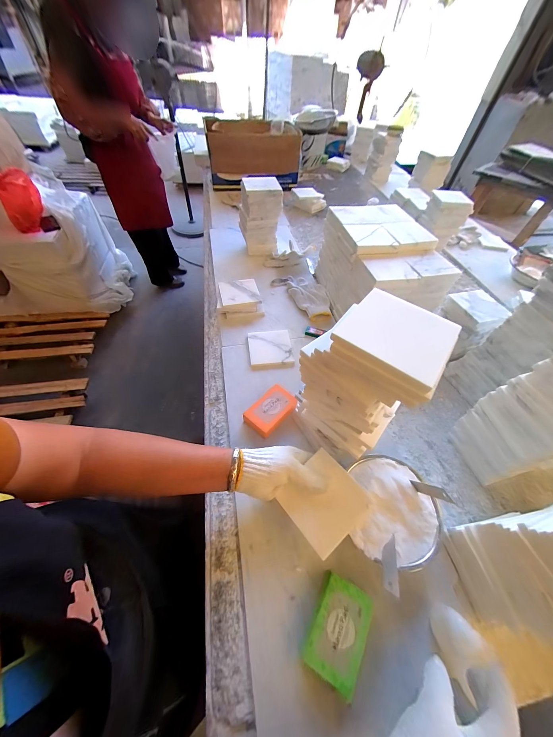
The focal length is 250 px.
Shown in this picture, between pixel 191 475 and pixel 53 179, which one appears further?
pixel 53 179

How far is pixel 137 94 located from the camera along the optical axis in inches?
49.08

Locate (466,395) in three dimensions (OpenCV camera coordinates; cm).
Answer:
(42.2, 6.0, 56.3)

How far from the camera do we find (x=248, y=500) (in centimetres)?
41.3

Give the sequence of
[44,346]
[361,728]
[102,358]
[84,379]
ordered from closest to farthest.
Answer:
1. [361,728]
2. [84,379]
3. [44,346]
4. [102,358]

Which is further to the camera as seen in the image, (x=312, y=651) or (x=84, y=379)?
(x=84, y=379)

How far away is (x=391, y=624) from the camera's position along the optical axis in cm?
33.5

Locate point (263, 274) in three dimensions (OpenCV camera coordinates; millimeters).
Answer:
(-41, -304, 820)

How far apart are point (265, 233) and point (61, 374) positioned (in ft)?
5.030

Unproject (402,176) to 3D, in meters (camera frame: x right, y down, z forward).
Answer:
(0.738, -1.124, 1.482)

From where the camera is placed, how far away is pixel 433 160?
111.0cm

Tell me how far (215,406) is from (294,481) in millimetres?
240

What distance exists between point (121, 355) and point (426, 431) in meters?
1.895

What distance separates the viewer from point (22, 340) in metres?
1.533

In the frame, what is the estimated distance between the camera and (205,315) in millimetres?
707

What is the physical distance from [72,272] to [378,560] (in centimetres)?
199.2

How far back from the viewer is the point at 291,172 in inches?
48.66

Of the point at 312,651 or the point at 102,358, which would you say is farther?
the point at 102,358

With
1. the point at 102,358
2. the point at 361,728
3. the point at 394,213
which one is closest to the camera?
the point at 361,728

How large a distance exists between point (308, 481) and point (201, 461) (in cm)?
14.9

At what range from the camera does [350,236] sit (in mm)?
576

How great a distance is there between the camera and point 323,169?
157.4cm

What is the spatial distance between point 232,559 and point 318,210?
127.7cm
